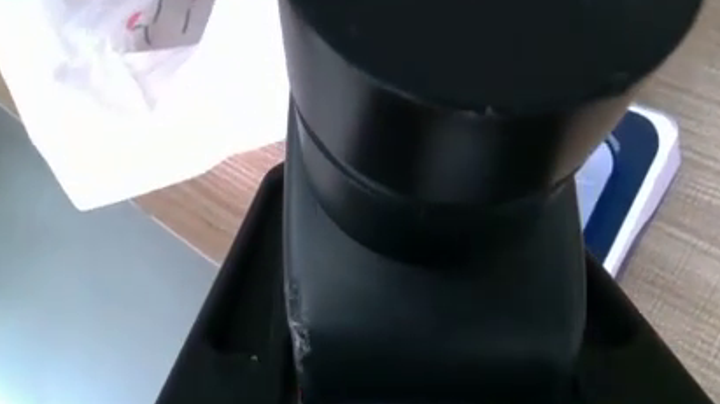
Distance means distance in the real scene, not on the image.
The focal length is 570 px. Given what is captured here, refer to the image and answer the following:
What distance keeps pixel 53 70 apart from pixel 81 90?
0.017m

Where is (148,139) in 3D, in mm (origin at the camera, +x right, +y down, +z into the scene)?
(-101, -30, 267)

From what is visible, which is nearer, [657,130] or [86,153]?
[657,130]

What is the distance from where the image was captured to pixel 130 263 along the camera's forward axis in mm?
1333

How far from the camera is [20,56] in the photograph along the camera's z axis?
0.294m

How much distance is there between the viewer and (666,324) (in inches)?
9.83

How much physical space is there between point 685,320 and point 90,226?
1424 millimetres

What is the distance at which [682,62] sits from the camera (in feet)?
0.854

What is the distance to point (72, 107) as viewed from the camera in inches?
11.80

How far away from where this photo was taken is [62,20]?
32.1cm

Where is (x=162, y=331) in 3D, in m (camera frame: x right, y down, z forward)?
(-0.450, 0.295, 1.270)

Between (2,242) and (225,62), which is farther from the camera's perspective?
(2,242)

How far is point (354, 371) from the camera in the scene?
0.241ft

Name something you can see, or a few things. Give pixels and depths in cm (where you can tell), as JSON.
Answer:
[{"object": "bag", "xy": [127, 34]}, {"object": "bottle", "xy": [433, 243]}, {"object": "scanner", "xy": [636, 182], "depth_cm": 22.2}]

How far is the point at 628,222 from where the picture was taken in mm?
226

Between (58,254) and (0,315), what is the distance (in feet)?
0.978

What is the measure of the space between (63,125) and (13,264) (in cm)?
150.7
